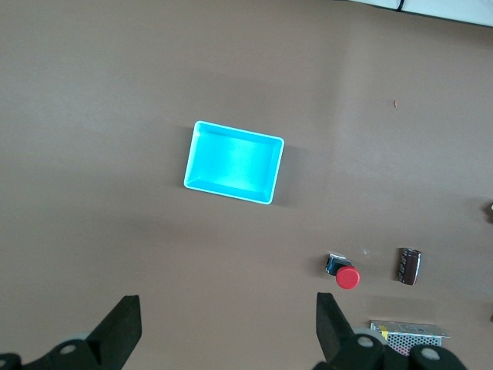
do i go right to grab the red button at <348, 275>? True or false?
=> true
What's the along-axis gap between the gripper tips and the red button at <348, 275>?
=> about 313 mm
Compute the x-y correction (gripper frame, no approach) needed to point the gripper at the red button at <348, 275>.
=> 172 mm right, 108 mm down
